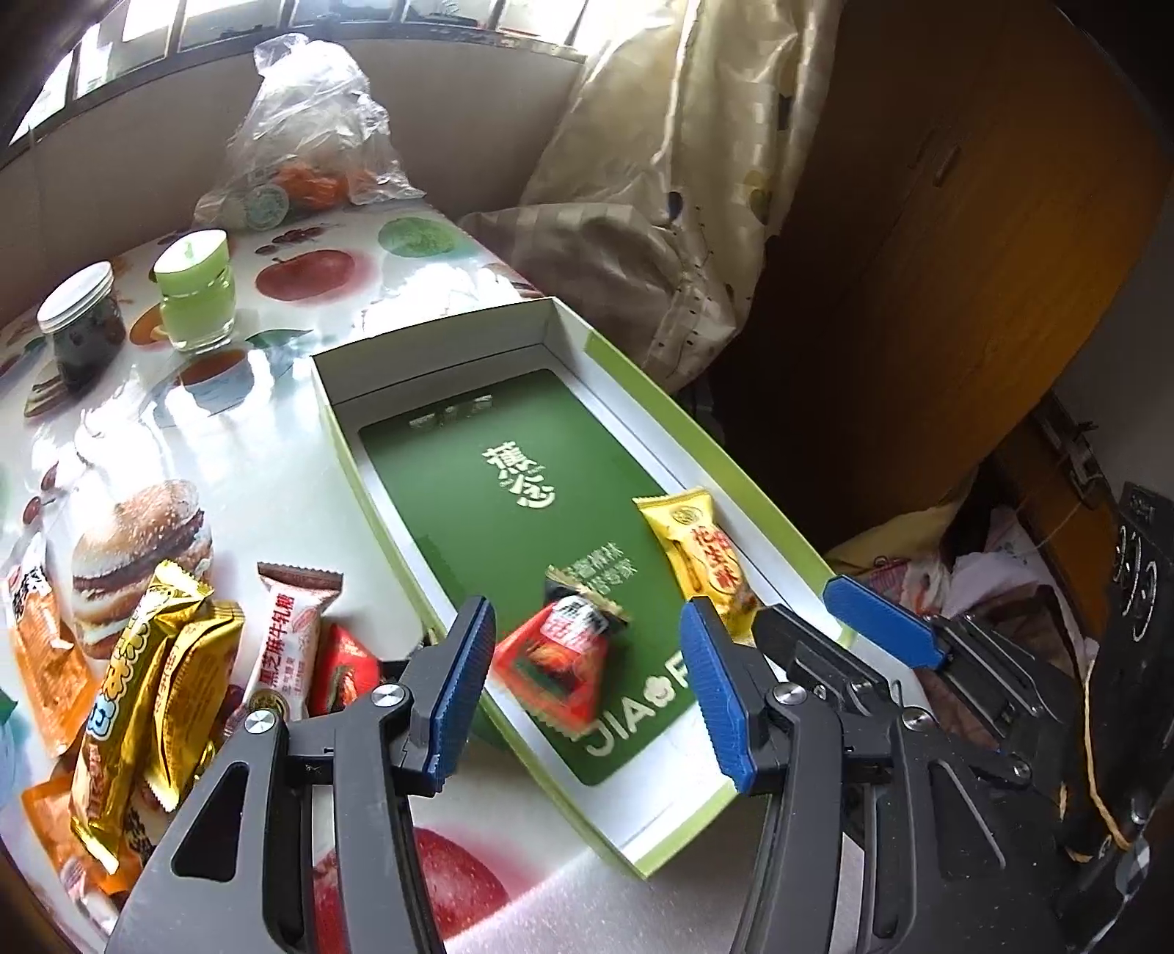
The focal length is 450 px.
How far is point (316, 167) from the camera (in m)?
0.280
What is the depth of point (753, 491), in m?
0.198
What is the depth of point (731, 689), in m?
0.079
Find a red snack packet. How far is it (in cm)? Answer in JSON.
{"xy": [348, 671], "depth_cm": 12.5}
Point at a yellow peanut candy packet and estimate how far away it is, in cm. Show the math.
Location: (703, 558)
Opposite edges: (677, 578), (733, 548)
Size in pixels = sqrt((733 - 677)^2 + (578 - 548)^2) = 64 px
Physical size: about 2.8 cm
Depth = focal length * physical size / size in pixels = 450 * 2.8 / 64 = 19.7 cm
